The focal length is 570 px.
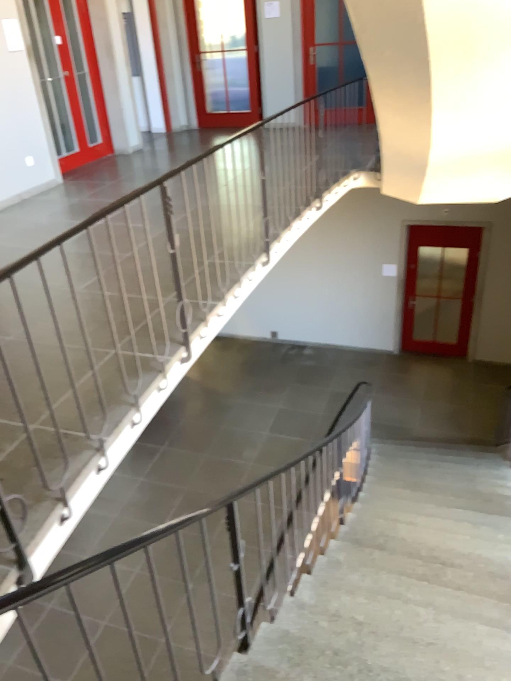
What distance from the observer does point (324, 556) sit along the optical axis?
3689 millimetres

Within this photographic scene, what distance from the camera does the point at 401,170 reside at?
4609 millimetres

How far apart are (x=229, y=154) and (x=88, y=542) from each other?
234cm

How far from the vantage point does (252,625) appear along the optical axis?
2742 mm

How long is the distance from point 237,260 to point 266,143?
872 millimetres

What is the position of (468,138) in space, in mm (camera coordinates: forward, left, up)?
(3746, -1402, 1276)

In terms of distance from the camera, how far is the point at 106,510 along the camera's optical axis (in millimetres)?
2361

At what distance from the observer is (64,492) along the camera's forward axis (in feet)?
7.13

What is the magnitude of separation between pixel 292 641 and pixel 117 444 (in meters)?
1.26

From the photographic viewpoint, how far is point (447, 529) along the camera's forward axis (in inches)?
173

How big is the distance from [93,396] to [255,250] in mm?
1814

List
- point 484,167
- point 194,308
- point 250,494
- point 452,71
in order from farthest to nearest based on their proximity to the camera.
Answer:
point 484,167, point 194,308, point 452,71, point 250,494

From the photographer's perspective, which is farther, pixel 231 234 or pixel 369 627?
pixel 231 234

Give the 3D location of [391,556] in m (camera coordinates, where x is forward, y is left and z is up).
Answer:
(3.82, -0.91, -1.49)

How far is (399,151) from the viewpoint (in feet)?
14.0

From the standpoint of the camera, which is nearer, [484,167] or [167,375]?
[167,375]

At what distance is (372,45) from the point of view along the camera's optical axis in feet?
9.21

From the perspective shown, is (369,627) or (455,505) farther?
(455,505)

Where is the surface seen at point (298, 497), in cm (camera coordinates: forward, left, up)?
(307, -23, -88)

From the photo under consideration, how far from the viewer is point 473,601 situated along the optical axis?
3324 mm

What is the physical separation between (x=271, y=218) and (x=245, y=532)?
241cm

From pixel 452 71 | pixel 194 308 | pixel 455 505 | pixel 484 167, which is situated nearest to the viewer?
pixel 452 71

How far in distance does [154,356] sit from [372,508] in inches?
99.9
